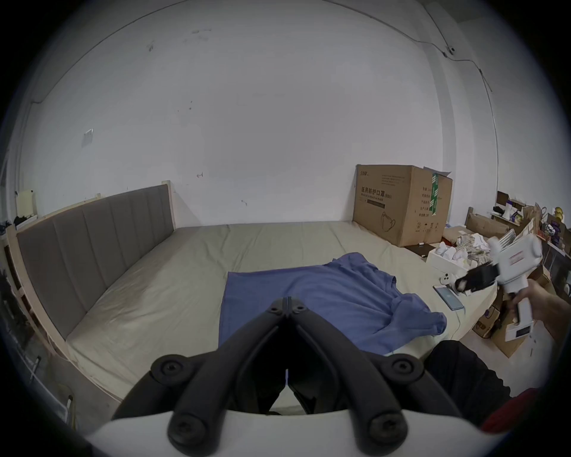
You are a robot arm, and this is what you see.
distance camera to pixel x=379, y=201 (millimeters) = 1069
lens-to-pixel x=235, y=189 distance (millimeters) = 1203
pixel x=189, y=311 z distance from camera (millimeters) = 412
